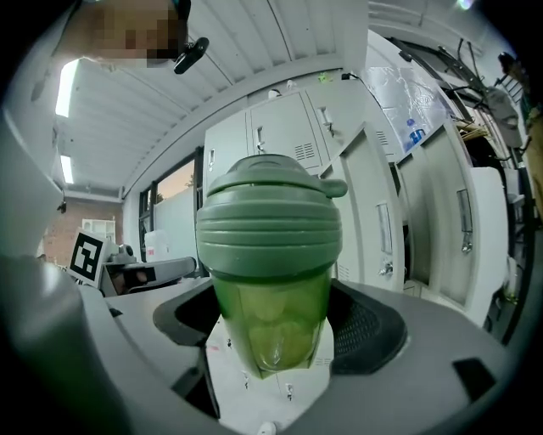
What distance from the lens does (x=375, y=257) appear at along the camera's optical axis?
21.6 cm

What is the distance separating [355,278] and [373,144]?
0.309 m

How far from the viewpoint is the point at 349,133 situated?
15.14 inches

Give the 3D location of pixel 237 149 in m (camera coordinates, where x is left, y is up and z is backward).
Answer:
(0.166, 0.319, -0.557)

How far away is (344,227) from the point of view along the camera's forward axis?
1.044 feet

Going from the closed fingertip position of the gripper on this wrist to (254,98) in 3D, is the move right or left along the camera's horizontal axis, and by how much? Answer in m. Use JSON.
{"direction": "left", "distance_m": 0.191}

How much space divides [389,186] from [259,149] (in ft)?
1.603

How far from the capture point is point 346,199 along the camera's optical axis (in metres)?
0.294

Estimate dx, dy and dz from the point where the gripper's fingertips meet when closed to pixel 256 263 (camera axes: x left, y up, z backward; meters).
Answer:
(-0.001, 0.035, 0.059)

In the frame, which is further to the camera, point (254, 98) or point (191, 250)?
point (191, 250)

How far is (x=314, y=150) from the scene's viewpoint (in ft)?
1.419

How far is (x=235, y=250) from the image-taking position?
5.0cm

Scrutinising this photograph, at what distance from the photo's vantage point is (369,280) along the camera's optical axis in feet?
0.745

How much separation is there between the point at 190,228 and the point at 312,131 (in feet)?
6.269

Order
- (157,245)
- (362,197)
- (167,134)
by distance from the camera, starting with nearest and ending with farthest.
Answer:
1. (362,197)
2. (157,245)
3. (167,134)

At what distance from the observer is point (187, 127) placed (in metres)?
1.354

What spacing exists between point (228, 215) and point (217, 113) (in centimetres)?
184.9

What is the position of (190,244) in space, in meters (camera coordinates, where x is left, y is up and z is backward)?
(1.195, -0.397, -1.669)

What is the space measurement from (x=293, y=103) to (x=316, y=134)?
217 mm

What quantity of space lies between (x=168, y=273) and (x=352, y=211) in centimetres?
36.9

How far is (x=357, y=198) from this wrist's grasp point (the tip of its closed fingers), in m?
0.275

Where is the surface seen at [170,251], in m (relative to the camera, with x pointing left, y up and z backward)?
(1.171, -0.390, -1.217)

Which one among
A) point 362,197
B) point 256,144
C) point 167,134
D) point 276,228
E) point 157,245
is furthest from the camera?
point 167,134

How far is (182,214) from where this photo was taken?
1.783 metres

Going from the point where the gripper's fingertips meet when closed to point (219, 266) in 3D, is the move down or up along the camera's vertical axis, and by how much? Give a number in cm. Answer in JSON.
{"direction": "up", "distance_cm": 3.1}

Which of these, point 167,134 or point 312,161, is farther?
point 167,134

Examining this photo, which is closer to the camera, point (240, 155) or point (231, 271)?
point (231, 271)
